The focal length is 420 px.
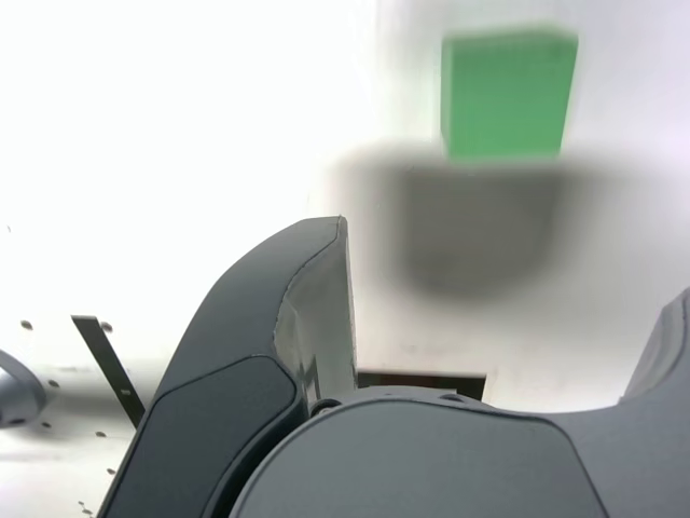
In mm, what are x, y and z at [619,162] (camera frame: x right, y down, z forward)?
(129, -45, 193)

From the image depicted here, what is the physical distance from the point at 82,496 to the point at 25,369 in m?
0.217

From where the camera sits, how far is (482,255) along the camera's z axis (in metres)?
0.230

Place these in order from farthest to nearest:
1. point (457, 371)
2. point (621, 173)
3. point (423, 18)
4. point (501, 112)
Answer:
point (457, 371), point (621, 173), point (423, 18), point (501, 112)

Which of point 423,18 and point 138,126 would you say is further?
point 138,126

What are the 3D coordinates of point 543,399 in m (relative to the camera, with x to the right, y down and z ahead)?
(0.140, 0.097, 0.290)

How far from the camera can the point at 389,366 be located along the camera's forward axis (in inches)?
11.33

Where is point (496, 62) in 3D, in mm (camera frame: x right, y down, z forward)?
(52, -66, 139)

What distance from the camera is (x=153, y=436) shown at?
0.211 feet

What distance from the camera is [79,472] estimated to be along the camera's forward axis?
1.408 feet

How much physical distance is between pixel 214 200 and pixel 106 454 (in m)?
0.322

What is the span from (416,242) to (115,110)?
0.167m

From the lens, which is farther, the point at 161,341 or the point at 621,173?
the point at 161,341

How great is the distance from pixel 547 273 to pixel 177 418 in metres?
0.217

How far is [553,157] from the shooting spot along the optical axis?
0.195m

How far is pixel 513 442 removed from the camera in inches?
2.07

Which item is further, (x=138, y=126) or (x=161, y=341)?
(x=161, y=341)

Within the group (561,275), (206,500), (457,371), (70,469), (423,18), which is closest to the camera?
(206,500)

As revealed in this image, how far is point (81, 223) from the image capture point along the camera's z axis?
248mm

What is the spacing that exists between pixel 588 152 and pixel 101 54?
8.99 inches

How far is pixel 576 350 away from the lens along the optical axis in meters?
0.261

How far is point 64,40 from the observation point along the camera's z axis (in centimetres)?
19.0
